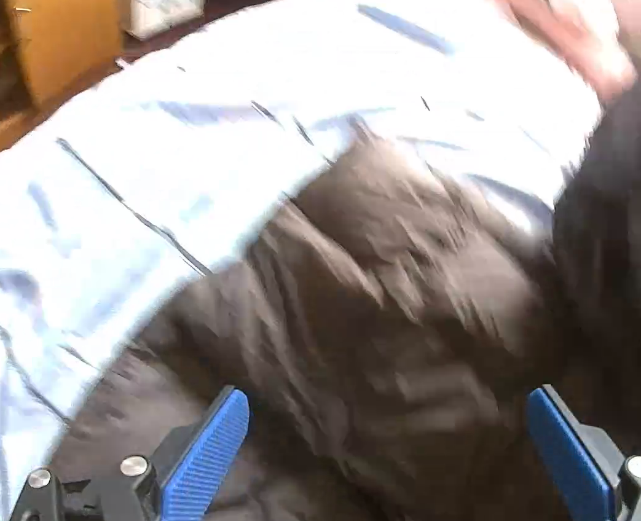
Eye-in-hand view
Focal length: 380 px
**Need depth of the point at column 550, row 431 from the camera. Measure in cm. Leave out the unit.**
8.1

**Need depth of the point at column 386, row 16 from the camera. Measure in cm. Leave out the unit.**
58.1

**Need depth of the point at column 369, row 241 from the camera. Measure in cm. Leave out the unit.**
26.8

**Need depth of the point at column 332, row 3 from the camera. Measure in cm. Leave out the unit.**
56.5

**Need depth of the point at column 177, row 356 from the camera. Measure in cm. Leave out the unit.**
24.5

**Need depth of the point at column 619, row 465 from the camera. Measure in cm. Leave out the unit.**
5.5

